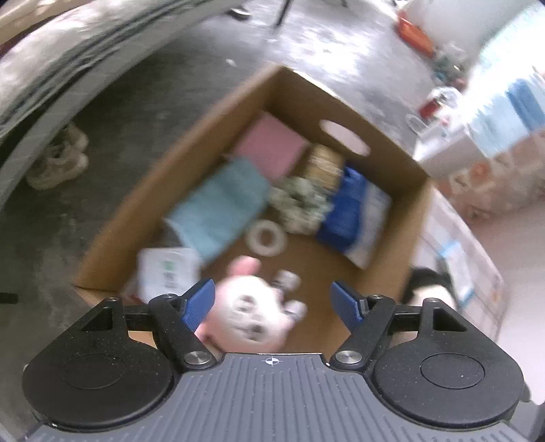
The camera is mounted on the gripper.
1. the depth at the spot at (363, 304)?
The camera is 9.6 centimetres from the spot at (363, 304).
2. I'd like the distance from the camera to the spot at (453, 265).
About 40.7 centimetres.
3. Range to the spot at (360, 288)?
31.8 centimetres from the camera.
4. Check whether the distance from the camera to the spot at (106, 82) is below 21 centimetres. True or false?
False
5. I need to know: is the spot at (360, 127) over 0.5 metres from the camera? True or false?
False
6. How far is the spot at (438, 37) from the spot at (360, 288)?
Around 226.3 centimetres, point to point.
